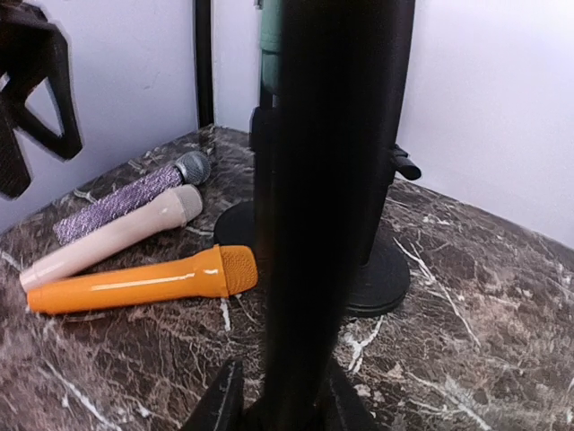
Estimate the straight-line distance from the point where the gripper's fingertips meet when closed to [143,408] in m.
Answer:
0.166

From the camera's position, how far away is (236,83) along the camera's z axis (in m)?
0.623

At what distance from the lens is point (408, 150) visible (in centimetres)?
48.9

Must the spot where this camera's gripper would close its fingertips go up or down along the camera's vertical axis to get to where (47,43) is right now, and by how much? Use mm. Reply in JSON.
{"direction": "up", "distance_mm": 152}

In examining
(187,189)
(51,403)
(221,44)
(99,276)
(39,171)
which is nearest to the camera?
(51,403)

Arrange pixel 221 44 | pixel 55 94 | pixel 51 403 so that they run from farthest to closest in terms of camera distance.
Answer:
pixel 221 44, pixel 51 403, pixel 55 94

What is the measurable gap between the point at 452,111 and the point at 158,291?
18.73 inches

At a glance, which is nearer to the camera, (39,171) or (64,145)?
(64,145)

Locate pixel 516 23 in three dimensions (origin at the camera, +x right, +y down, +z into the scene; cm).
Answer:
(34.4, -27.9, 29.0)

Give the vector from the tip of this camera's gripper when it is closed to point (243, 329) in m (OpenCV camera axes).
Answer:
(-0.031, 0.046, 0.162)

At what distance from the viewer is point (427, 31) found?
0.376m

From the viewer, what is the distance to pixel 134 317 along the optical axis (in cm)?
25.4

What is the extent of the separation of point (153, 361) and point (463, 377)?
266mm

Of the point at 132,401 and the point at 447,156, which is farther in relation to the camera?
the point at 447,156

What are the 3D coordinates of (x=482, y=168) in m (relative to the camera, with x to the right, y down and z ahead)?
(0.336, -0.079, 0.428)

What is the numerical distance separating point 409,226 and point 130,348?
1.165 ft

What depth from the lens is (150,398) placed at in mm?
193

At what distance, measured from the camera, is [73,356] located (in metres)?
0.210

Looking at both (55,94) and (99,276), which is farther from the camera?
(99,276)

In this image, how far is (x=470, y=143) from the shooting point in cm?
42.2

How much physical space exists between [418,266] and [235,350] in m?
0.222

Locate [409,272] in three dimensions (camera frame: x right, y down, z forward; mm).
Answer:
(136, 58, 296)

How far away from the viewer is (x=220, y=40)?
58.8 centimetres

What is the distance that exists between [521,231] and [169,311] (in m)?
0.511

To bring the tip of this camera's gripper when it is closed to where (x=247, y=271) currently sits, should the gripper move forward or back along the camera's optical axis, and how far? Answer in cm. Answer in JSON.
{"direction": "forward", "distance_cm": 17.3}

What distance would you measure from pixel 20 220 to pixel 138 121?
296 mm

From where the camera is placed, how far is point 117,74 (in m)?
0.469
